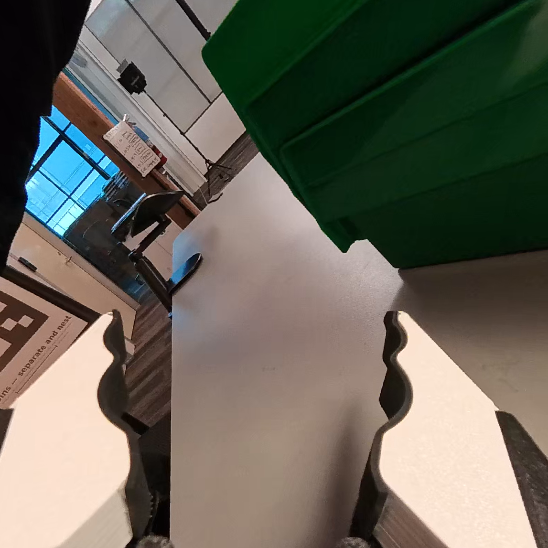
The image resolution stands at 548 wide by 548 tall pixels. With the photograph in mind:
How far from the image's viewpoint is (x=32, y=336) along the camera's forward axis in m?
0.655

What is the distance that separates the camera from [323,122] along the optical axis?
172 mm

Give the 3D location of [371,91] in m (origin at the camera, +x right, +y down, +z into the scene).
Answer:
(0.035, -0.064, 0.156)

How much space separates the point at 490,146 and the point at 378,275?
0.113 m

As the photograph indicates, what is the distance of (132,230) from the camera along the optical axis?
0.701 m

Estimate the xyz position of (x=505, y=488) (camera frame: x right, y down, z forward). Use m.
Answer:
(0.043, 0.040, 0.067)

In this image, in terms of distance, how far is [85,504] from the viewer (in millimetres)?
58

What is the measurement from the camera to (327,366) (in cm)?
22.2

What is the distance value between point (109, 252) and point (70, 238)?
1.716ft

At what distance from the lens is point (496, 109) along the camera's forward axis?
141 mm

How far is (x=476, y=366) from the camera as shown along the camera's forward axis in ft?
0.530

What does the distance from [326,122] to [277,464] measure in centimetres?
16.3

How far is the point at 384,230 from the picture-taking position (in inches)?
8.37

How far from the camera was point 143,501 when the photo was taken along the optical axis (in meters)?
0.068

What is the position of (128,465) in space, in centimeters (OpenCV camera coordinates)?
(-2.8, 3.6, 6.6)
